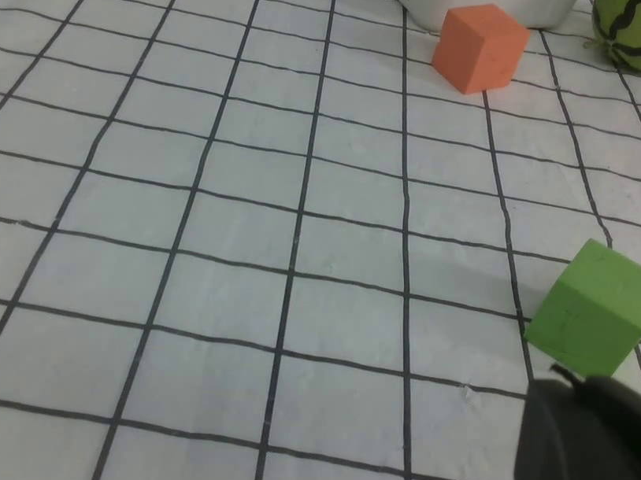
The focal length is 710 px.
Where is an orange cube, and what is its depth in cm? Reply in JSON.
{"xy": [479, 48], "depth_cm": 38.0}
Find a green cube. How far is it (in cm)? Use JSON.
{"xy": [598, 308], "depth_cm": 25.3}
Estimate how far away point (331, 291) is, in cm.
27.9
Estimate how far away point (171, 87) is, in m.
0.36
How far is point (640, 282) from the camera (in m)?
0.26
